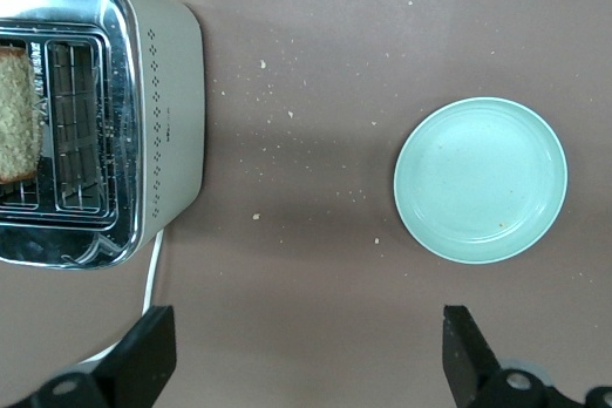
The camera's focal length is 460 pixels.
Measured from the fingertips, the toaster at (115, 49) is 27.9 centimetres away.
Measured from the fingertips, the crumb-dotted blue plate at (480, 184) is 41.7 centimetres away.
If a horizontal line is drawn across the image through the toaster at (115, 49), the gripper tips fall below it.
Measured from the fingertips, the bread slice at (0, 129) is 32.4 centimetres away.
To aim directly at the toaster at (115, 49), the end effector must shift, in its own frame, up.
